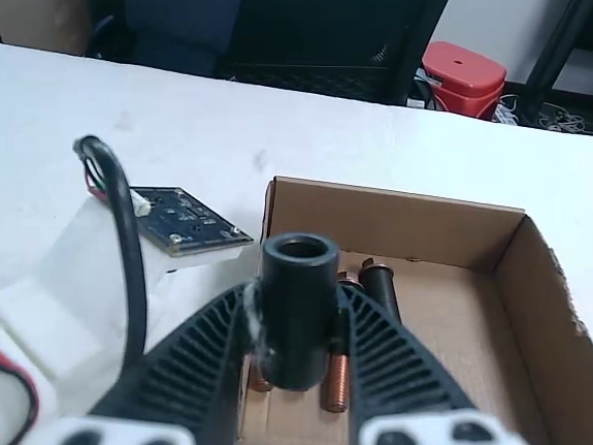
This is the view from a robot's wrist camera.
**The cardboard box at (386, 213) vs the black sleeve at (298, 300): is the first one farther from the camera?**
Yes

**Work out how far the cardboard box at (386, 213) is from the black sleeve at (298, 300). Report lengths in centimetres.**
17.8 cm

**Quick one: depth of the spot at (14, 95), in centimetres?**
39.4 cm

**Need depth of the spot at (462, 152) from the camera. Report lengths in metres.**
0.419 m

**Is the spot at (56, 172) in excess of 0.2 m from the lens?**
Yes

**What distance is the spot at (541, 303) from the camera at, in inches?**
10.0 in

